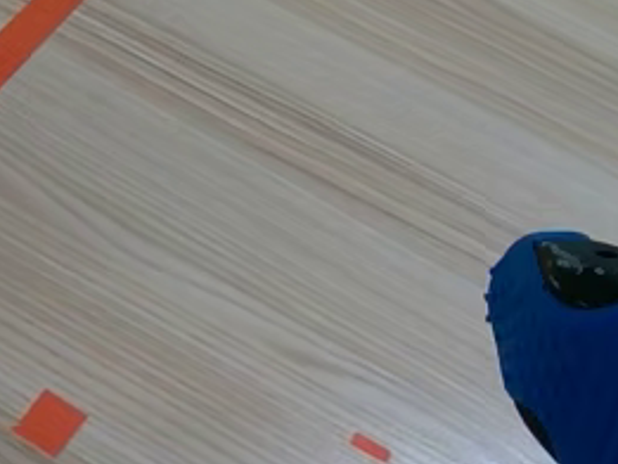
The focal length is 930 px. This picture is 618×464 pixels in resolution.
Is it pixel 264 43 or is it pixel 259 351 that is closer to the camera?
pixel 259 351

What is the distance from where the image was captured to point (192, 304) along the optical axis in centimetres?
37.1

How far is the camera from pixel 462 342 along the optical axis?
1.294ft

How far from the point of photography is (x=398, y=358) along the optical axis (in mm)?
383

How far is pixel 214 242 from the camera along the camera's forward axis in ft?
1.273

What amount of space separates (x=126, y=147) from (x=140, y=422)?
12.4cm

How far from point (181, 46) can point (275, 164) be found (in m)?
0.077

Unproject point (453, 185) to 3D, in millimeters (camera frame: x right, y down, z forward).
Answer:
(65, -21, 436)

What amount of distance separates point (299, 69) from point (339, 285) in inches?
4.54

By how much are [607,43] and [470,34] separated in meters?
0.078

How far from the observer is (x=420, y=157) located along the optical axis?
439 millimetres

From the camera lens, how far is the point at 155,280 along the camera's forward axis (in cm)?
37.1

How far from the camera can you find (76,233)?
0.373m

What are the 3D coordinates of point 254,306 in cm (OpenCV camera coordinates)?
(-2.3, 3.0, 37.7)

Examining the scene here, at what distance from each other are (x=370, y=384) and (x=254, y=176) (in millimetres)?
104

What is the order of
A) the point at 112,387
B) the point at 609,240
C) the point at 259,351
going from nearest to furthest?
the point at 112,387
the point at 259,351
the point at 609,240

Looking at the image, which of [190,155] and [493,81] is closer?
[190,155]

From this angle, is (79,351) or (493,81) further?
(493,81)

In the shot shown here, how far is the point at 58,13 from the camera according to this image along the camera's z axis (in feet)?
1.409

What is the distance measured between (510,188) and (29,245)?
221mm

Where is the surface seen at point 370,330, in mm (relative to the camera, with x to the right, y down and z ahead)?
(24, 40, 386)

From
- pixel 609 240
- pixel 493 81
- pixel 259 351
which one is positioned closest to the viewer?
pixel 259 351

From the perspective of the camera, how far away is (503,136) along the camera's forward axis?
0.459 m
